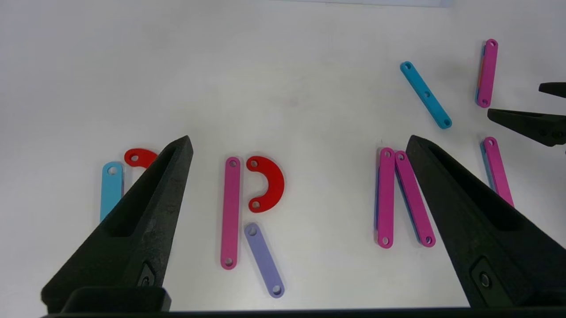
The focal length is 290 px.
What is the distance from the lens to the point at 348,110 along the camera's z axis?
400 millimetres

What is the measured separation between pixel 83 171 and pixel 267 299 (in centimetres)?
25.3

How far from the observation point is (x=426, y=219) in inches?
14.53

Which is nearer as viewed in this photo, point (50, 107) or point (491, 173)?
point (50, 107)

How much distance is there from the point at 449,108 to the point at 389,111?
0.102m

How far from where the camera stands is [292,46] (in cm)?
41.0

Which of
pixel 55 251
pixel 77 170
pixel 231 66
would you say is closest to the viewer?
pixel 55 251

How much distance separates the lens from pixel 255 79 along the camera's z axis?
386 millimetres

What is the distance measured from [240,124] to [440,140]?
0.953 feet

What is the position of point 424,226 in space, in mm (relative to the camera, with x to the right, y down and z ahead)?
(186, 90, 366)

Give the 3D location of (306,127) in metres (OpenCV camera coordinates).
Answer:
(0.035, -0.039, 0.382)

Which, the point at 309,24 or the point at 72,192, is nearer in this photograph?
the point at 72,192

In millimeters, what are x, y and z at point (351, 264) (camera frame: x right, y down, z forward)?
(87, 132, 348)

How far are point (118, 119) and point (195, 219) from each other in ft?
0.499

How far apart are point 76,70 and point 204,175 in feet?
0.666

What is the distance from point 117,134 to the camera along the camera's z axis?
335 millimetres

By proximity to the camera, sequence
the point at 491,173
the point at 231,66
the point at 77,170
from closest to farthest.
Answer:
the point at 77,170
the point at 231,66
the point at 491,173

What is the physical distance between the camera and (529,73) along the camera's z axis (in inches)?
18.95

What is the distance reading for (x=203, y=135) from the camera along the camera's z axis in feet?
1.160

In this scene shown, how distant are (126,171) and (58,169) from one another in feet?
0.236

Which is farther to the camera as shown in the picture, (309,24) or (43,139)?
(309,24)

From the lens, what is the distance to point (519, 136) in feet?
1.455

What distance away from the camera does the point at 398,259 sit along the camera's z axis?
14.17 inches
